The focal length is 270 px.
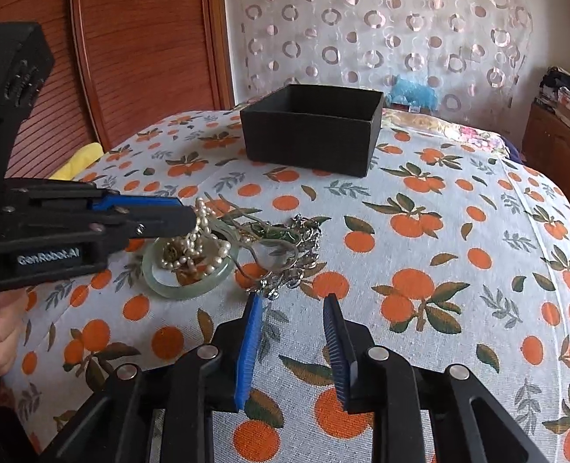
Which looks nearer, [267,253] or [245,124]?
[267,253]

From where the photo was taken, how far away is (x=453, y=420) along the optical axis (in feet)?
0.148

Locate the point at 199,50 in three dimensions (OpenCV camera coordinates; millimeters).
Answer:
(-422, -876, 1049)

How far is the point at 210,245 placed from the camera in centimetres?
17.6

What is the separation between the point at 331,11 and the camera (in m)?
1.473

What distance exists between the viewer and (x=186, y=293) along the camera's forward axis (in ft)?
0.519

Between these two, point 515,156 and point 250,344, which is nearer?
point 250,344

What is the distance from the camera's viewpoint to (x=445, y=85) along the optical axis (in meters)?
1.509

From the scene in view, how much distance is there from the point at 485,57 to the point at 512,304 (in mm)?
2084

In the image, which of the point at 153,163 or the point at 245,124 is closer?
the point at 245,124

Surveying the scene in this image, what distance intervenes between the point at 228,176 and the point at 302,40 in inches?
80.38

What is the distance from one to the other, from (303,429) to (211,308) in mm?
86

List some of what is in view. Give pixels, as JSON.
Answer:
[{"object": "jade bangle", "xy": [188, 276]}]

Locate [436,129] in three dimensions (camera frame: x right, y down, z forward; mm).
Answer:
(720, -489, 1074)

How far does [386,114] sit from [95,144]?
1.256m

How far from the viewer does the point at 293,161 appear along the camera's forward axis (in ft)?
0.860

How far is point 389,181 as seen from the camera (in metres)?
0.237

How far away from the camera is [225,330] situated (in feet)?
0.288
